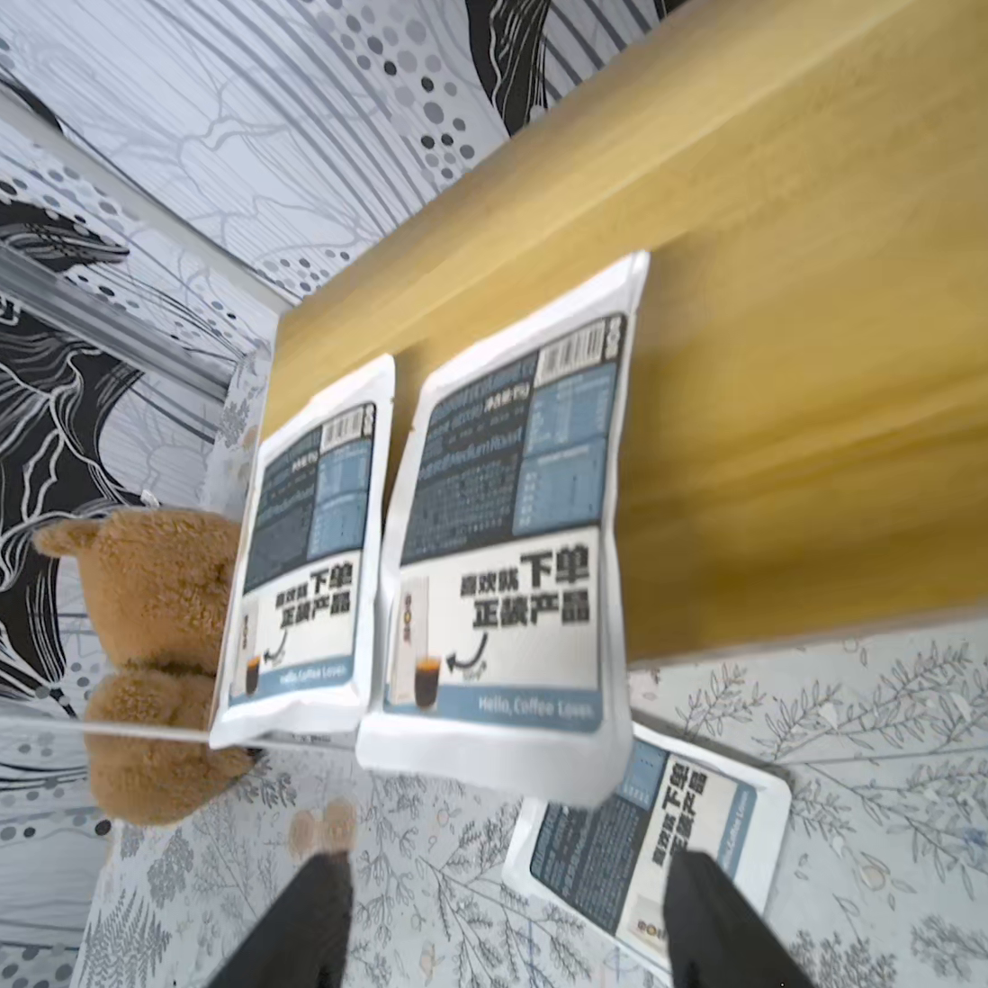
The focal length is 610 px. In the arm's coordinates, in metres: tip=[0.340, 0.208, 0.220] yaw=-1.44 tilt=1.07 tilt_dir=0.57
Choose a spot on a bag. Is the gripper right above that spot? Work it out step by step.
Bag: at (500, 710)
Where the gripper would land: (825, 874)
Error right in the picture ~ -0.024 m
Error up in the picture ~ 0.032 m
Picture right, in the arm's axes = (cos(yaw), sin(yaw)) = (cos(-1.44), sin(-1.44)) = (0.130, -0.991)
Picture up, in the arm's axes = (-sin(yaw), cos(yaw)) = (0.991, 0.130)
Move = error right * picture right + error up * picture up = -0.024 * (0.130, -0.991) + 0.032 * (0.991, 0.130) = (0.029, 0.028) m
New position = tip + move = (0.340, 0.208) + (0.029, 0.028) = (0.369, 0.236) m
Length of the move = sqrt(0.029**2 + 0.028**2) = 0.040 m
Lined up (within 0.02 m)? 0.040 >= 0.02, so no
